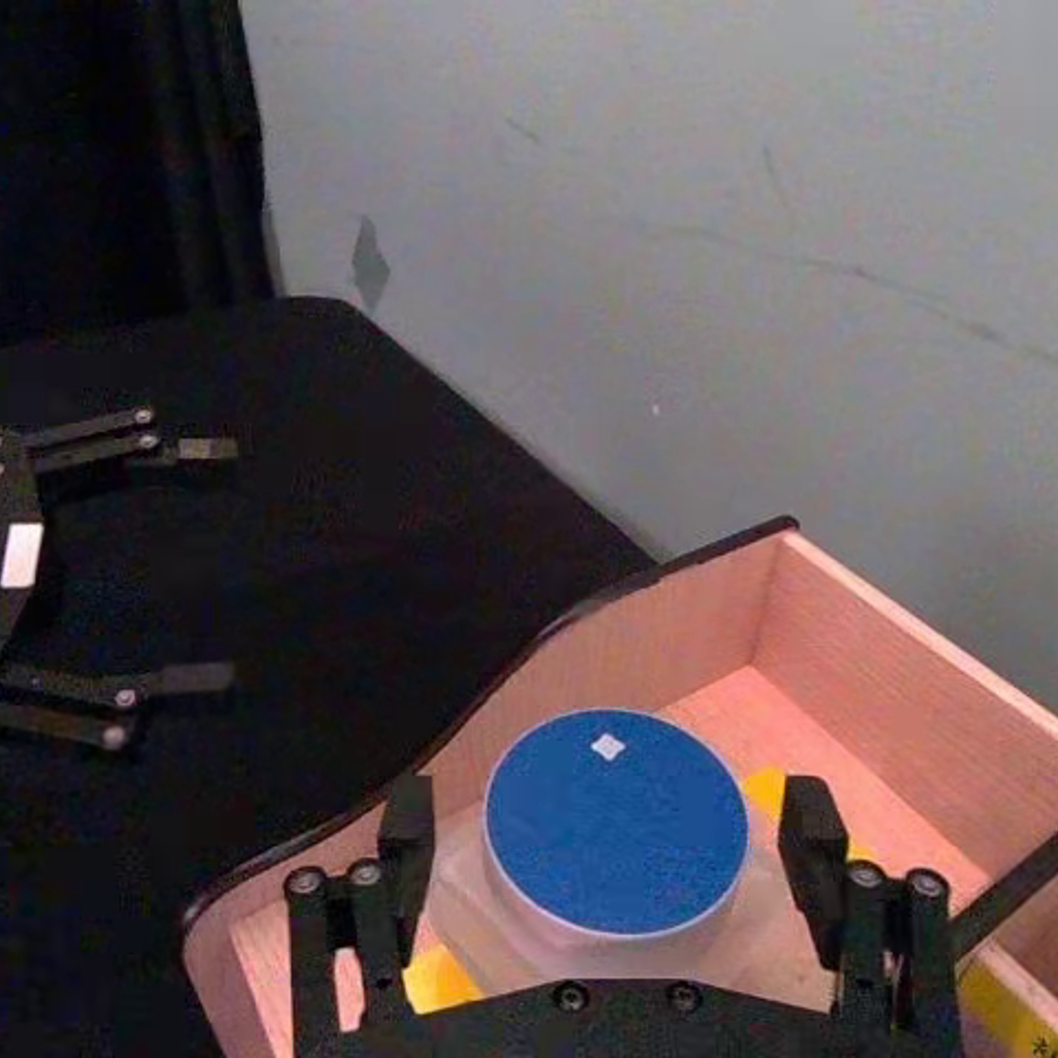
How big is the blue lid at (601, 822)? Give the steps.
Actual size ≈ 5.1 cm
Endpoints: (486, 822), (746, 822)
Size in the image = 746 − 486 = 260 px
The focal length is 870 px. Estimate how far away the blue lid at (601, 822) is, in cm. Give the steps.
Depth = focal length × actual size / size in the image = 870 × 5.1 / 260 = 17.1 cm
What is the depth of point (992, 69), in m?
0.253
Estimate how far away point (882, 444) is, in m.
0.330
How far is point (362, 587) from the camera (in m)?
0.437
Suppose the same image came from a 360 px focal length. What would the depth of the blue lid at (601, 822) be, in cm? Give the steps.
Depth = focal length × actual size / size in the image = 360 × 5.1 / 260 = 7.1 cm
